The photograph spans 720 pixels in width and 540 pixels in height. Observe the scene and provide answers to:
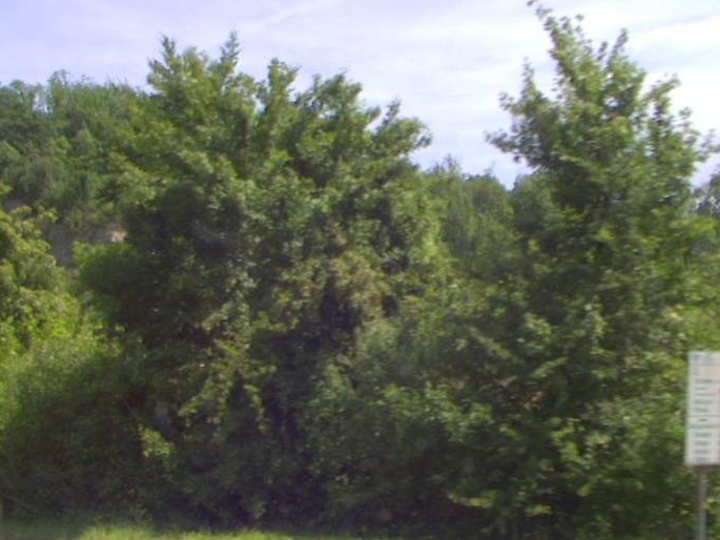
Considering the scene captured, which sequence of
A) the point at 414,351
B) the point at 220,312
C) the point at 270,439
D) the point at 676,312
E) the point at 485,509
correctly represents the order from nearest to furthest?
the point at 485,509 → the point at 676,312 → the point at 414,351 → the point at 270,439 → the point at 220,312

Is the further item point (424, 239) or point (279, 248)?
point (279, 248)

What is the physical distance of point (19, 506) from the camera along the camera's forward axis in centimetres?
1565

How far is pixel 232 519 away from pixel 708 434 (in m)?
6.43

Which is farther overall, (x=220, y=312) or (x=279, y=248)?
(x=279, y=248)

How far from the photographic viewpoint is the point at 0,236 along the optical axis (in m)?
21.0

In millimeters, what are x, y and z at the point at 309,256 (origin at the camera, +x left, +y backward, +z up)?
(697, -14329, 164)

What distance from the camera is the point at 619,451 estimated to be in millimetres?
10626

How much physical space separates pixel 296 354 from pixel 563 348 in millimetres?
4324

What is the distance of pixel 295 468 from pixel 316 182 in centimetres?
437

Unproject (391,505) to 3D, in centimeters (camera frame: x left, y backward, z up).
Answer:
(-39, -1262, -281)

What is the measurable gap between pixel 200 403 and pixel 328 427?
1.75 m

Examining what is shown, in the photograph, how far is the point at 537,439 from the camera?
11.0 m

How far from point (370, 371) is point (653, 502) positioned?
3632mm

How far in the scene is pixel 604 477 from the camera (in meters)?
10.2

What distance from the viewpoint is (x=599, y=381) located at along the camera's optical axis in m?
10.9

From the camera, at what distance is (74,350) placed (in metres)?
16.7

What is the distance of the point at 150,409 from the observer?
48.1 feet

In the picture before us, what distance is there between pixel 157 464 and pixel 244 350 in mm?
2253

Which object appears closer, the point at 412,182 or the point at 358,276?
the point at 358,276

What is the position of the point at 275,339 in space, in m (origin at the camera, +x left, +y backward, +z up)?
(1.06, -13.04, -0.86)

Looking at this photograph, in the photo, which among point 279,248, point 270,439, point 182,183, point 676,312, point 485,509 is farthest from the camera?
point 279,248

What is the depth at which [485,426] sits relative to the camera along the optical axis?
36.0ft
